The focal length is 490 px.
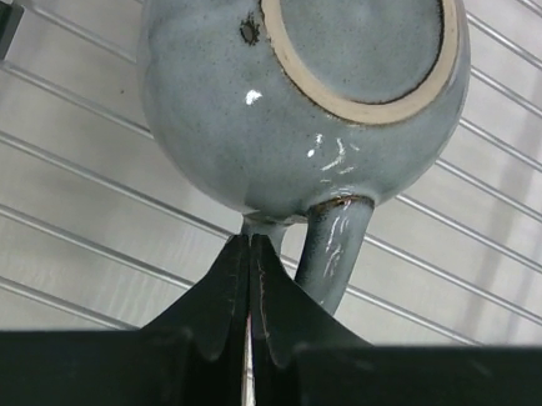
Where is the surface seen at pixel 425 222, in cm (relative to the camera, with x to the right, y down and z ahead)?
(8.5, 1.1, 27.4)

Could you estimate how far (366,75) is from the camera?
10.9 centimetres

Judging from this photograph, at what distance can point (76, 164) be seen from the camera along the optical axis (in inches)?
8.48

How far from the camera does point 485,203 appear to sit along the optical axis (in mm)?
287

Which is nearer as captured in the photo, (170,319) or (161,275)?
(170,319)

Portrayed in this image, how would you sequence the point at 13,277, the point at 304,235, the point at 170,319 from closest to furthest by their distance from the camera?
the point at 170,319 < the point at 13,277 < the point at 304,235

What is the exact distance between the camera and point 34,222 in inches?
8.23

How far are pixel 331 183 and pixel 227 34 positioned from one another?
4.1 cm

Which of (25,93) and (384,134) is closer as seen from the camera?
(384,134)

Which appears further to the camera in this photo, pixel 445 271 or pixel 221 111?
pixel 445 271

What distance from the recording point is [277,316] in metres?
0.085

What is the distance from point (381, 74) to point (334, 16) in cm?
1.7

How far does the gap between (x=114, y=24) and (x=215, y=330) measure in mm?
186

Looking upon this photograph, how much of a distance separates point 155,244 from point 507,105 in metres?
0.218

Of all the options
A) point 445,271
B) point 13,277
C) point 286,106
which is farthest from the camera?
point 445,271

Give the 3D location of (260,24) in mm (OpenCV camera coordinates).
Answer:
(-2, -38, 104)

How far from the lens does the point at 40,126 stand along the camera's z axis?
8.28 inches

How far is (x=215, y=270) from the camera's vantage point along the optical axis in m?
0.112

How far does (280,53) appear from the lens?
0.104m

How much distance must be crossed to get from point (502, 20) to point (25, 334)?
0.317 m

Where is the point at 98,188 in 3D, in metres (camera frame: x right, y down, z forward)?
(-0.079, -0.007, 0.218)

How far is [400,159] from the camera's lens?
116 mm
